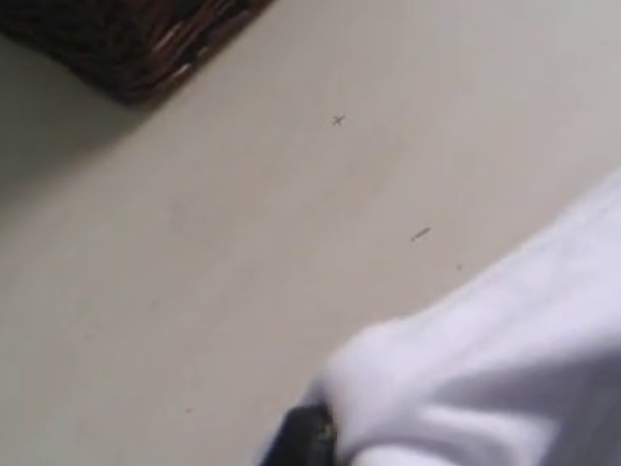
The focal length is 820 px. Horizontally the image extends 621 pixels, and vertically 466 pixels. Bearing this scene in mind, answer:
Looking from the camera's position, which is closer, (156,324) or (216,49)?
(156,324)

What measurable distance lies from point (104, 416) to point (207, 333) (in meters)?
0.071

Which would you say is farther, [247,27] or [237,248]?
[247,27]

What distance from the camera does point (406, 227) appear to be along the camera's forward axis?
1.575 ft

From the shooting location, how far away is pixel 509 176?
0.486 m

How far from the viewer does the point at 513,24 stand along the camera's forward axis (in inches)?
21.41

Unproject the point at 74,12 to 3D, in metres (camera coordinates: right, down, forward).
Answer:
(-0.145, -0.136, 0.518)

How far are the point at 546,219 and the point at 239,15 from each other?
0.263m

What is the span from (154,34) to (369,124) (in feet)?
0.490

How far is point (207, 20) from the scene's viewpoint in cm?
56.5

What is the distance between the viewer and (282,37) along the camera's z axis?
0.575 metres

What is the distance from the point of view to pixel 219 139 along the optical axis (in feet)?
1.764

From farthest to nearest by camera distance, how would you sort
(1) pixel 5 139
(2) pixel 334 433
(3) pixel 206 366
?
(1) pixel 5 139 > (3) pixel 206 366 > (2) pixel 334 433

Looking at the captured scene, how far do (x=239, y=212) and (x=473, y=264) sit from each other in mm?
146

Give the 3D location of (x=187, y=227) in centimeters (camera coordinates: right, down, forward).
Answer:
(-7.5, -0.3, 50.5)

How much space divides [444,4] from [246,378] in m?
0.292

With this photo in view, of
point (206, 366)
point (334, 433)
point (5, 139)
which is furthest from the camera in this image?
point (5, 139)

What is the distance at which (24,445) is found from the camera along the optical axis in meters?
0.450

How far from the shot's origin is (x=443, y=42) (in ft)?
1.794

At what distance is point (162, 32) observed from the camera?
1.767ft

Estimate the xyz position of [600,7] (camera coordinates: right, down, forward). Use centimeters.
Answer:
(19.0, -14.7, 53.8)

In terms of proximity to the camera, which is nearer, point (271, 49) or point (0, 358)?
point (0, 358)

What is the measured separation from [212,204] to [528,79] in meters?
0.214
